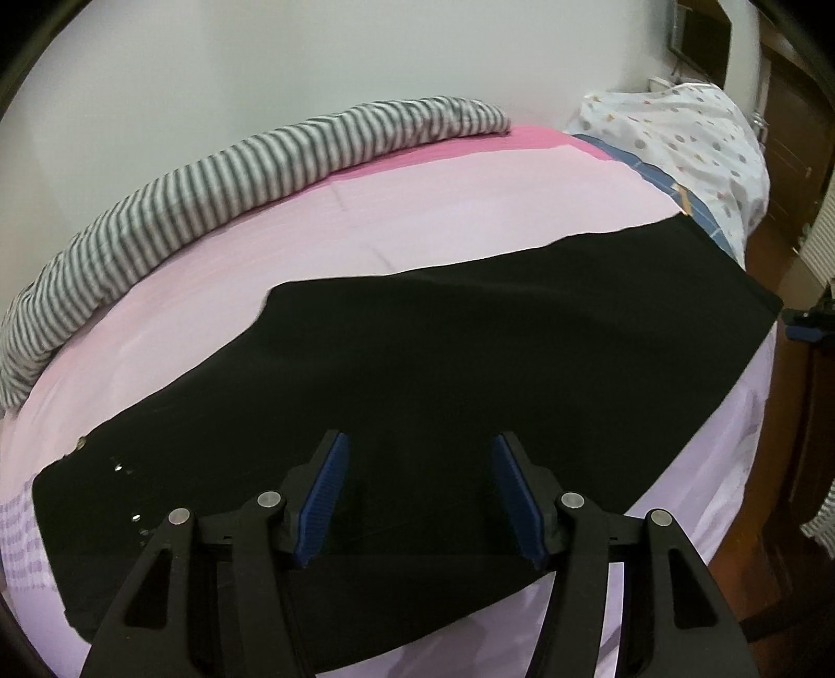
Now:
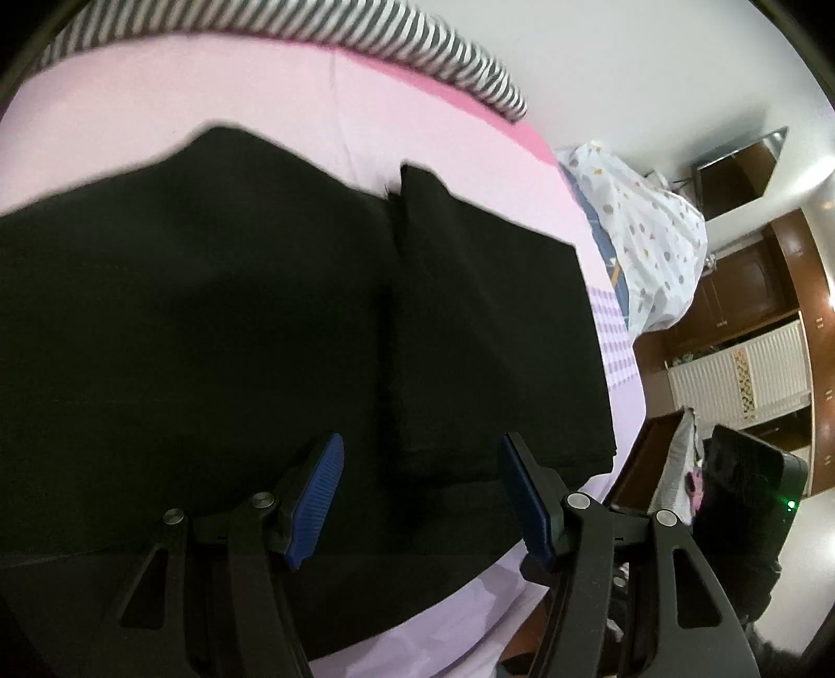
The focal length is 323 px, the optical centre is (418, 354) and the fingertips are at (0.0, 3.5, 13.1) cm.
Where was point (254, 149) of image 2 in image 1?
[308, 290]
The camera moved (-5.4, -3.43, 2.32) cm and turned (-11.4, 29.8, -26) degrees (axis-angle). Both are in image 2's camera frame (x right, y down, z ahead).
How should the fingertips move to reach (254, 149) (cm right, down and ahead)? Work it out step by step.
Match in image 1: (308, 290)
Lens distortion: too large to triangulate
Depth ≈ 12.2 cm
Right of the camera ≈ -8.3 cm
Down from the camera ≈ -10.3 cm
From the fingertips = (right, down, depth) - fingertips = (-8.3, -10.3, 12.2) - (0.0, 3.5, 13.1) = (-8.3, -13.8, -0.9) cm
Would the fingertips close on that exact spot? no
